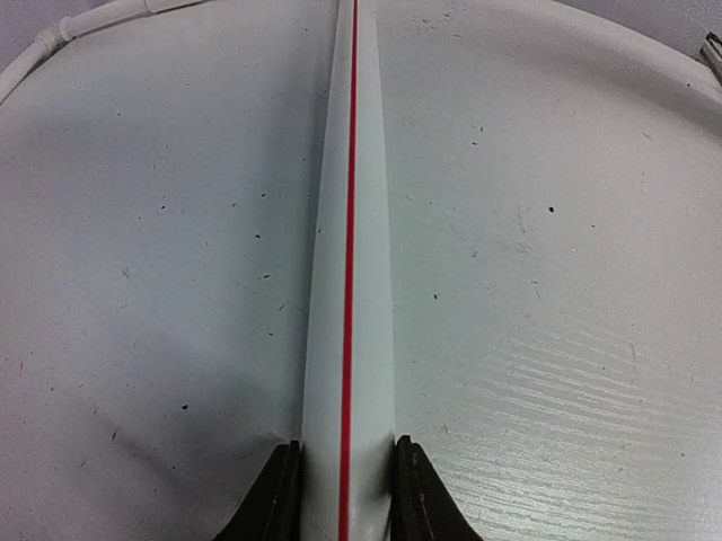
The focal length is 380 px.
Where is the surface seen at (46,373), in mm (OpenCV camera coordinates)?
(-118, 43, 112)

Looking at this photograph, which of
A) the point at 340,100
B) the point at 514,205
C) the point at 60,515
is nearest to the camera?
the point at 60,515

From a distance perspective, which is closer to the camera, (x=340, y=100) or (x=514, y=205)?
(x=514, y=205)

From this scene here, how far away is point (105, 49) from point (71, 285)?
244 mm

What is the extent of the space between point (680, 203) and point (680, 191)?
11 millimetres

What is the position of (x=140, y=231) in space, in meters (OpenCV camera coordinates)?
(-0.089, -0.013, 0.145)

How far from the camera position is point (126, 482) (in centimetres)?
9.4

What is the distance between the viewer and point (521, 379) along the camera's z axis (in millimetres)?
109

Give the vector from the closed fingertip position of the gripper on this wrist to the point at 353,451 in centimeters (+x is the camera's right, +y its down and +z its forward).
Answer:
(0.0, -0.5, -0.6)

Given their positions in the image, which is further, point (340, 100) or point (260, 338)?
point (340, 100)

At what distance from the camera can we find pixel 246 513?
63 millimetres

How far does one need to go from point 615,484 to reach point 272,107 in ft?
0.713

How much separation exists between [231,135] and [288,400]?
0.419 ft

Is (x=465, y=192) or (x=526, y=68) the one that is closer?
(x=465, y=192)

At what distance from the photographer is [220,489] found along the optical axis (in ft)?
0.310

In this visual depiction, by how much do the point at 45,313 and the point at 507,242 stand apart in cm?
19.0

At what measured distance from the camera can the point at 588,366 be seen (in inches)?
4.27

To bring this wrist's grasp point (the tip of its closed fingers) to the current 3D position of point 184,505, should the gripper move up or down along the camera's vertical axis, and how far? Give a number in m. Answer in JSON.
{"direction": "down", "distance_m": 0.020}

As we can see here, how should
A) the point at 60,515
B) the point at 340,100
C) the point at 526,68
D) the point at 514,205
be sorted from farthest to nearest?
the point at 526,68 → the point at 340,100 → the point at 514,205 → the point at 60,515

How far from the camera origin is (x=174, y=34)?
24.3 cm

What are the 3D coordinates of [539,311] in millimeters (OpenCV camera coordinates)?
(64, 16, 120)

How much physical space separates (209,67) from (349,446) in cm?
22.9

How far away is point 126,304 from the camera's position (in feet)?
0.418

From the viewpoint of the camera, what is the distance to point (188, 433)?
104 millimetres

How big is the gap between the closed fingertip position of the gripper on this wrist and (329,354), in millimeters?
31

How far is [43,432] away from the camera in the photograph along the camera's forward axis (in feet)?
0.330

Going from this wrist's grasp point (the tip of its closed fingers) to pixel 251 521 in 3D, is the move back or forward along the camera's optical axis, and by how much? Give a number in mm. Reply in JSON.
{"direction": "back", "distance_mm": 32}
